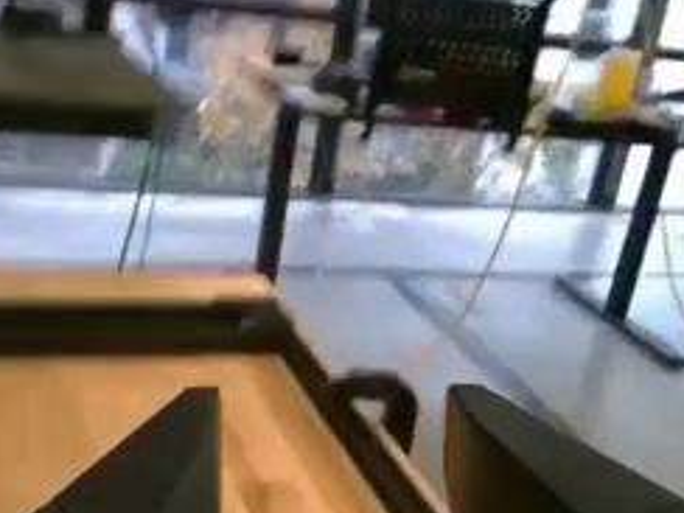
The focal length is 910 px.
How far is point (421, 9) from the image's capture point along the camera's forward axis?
2.446m

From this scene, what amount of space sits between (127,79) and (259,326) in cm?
51.9

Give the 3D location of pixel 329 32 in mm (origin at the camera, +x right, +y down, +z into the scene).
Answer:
(-64, -935, 3825)

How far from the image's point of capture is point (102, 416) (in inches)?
26.01

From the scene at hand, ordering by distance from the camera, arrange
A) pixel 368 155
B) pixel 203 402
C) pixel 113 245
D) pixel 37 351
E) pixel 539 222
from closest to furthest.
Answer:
pixel 203 402 → pixel 37 351 → pixel 113 245 → pixel 368 155 → pixel 539 222

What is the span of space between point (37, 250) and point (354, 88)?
3.805 ft

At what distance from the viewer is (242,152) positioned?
12.266ft

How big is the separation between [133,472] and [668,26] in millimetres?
4719

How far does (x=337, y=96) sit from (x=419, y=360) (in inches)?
34.08

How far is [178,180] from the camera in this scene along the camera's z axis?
12.083ft

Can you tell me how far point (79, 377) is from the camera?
0.708 metres

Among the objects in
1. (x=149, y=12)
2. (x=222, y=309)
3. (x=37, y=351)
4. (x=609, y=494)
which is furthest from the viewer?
(x=149, y=12)

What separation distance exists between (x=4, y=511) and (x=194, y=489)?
513mm

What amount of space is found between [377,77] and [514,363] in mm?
1079

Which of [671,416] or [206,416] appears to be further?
[671,416]

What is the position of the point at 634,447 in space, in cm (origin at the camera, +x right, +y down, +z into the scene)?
(80.6, 53.2, 260.9)

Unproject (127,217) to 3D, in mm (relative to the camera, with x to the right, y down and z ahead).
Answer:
(-810, -146, 3358)

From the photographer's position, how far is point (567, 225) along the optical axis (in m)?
4.497

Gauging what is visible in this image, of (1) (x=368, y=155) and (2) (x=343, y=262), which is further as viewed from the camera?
(1) (x=368, y=155)

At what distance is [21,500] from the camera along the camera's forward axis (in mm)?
551

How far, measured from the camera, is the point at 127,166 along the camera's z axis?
350.1 centimetres

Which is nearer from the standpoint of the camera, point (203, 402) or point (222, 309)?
point (203, 402)

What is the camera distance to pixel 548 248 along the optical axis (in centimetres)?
413.9
